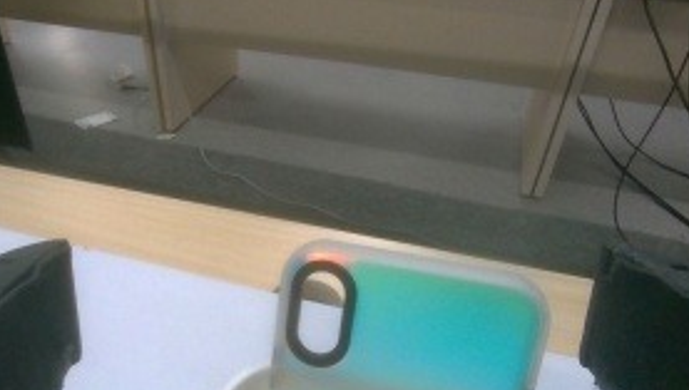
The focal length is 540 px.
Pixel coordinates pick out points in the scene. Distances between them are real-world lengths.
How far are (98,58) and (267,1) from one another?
119.2cm

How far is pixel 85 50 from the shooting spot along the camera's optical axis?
2.397 metres

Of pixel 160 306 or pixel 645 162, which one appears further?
pixel 645 162

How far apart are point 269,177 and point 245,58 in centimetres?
96.2

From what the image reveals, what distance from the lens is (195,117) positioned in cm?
192.8

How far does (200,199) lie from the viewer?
151.7cm

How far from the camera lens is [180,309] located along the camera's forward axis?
1.046 ft

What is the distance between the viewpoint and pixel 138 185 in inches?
61.17

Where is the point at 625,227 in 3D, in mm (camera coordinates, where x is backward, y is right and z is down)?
(-1575, 761, 91)

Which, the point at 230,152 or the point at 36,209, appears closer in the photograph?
the point at 36,209

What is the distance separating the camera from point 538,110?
1.710 metres

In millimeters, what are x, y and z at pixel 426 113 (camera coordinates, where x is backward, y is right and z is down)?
(-2086, 297, -304)

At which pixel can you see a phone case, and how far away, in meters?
(411, 339), 0.157 meters

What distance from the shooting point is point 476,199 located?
1629 mm

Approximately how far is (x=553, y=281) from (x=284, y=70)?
2.076m

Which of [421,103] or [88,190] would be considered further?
[421,103]

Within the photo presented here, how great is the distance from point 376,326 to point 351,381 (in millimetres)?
23

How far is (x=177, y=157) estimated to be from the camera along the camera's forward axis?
169.7cm
